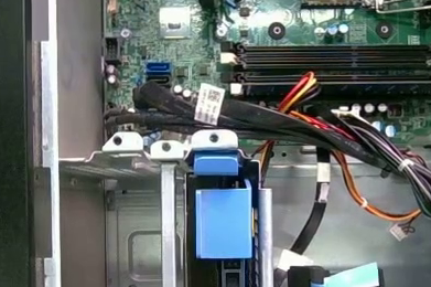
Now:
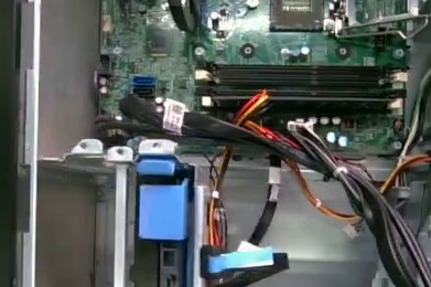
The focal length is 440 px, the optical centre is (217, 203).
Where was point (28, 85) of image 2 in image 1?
[43, 63]
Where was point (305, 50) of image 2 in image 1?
[344, 28]
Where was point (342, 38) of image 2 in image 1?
[383, 14]
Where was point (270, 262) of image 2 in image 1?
[375, 283]
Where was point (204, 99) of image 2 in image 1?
[233, 87]
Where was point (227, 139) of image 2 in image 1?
[271, 131]
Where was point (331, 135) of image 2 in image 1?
[376, 124]
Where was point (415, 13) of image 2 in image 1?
out of view
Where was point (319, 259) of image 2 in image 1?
hidden
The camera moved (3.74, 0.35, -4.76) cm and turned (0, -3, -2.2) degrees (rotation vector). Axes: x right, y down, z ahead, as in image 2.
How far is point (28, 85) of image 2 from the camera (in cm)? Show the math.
Same point in image 1: (43, 63)
Lens distortion: small
Without the rotation = (43, 63) rotated by (0, 3, 2.2) degrees = (74, 60)
Shift in x = 74 - 28 = 46 px
Pixels from centre = 74 - 217 = -143 px
Depth = (focal length * move right - pixels from centre * move ahead) / shift = (440 * 3.74 - (-143) * (-4.76)) / 46 = (1645.6 - 680.68) / 46 = 964.92 / 46 = 21.0 cm
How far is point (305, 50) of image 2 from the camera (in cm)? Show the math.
Same point in image 1: (344, 28)
Lens distortion: small
Without the rotation = (344, 28) rotated by (0, 3, 2.2) degrees = (376, 31)
Shift in x = 376 - 305 = 71 px
Pixels from centre = 376 - 217 = 159 px
Depth = (focal length * move right - pixels from centre * move ahead) / shift = (440 * 3.74 - 159 * (-4.76)) / 71 = (1645.6 - (-756.84)) / 71 = 2402.44 / 71 = 33.8 cm
